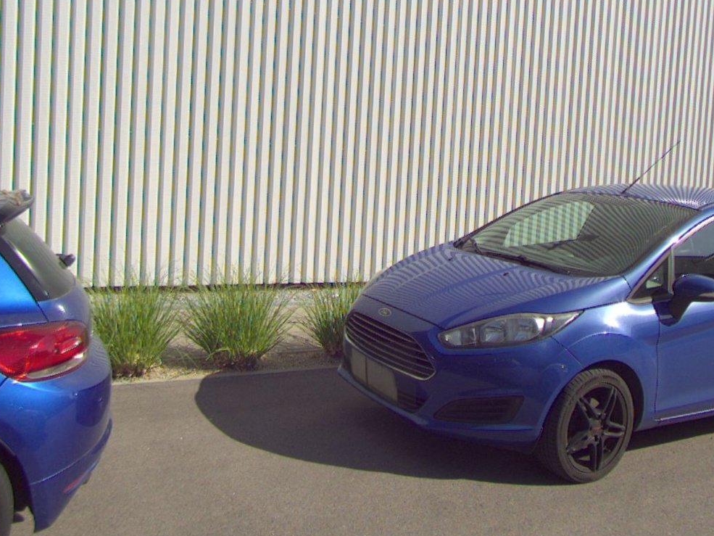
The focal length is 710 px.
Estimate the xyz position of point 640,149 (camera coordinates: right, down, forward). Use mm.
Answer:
(4109, -1661, 10446)

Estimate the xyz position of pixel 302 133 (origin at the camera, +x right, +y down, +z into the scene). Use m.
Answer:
(-0.61, -1.42, 7.79)

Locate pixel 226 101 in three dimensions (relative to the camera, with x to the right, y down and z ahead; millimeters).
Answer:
(-1361, -1669, 7281)

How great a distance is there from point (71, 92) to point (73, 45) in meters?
0.42

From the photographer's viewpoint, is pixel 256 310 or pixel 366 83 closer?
pixel 256 310

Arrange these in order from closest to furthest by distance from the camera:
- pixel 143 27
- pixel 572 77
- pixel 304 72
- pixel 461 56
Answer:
pixel 143 27, pixel 304 72, pixel 461 56, pixel 572 77

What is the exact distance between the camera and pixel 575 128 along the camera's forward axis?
976cm

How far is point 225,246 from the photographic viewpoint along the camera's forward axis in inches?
296

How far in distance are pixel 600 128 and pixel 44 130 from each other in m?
7.25

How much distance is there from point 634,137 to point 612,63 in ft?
3.64

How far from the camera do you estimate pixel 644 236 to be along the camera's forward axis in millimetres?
3946

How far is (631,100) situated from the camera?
1022cm

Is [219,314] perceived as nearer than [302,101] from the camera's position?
Yes

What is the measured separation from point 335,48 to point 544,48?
124 inches

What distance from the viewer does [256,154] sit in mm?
7525

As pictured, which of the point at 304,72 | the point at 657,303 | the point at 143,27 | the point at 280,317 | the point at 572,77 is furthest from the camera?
the point at 572,77

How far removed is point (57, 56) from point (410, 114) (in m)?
3.97

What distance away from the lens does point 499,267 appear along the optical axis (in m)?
3.93

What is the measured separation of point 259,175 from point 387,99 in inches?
71.9

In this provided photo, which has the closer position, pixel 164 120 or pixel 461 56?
pixel 164 120

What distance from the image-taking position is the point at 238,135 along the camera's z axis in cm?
745

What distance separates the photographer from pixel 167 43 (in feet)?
22.6

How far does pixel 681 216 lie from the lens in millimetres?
4003
